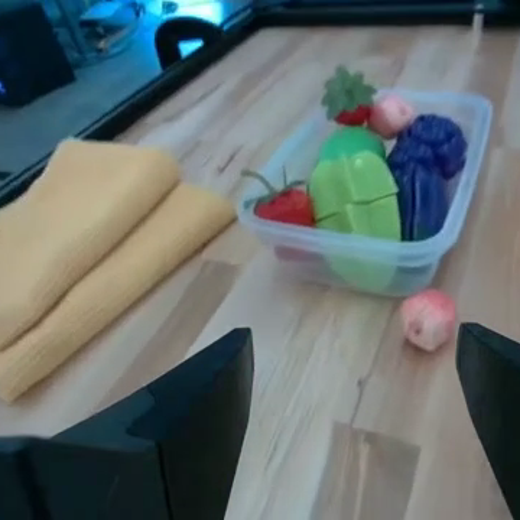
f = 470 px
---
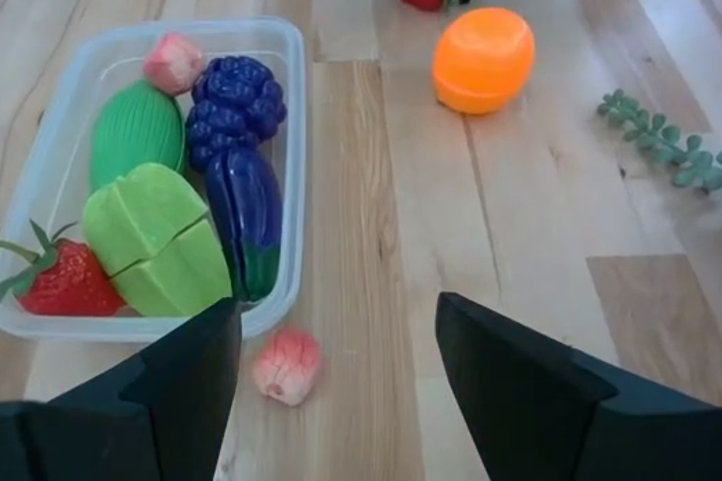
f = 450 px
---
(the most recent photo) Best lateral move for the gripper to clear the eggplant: right.
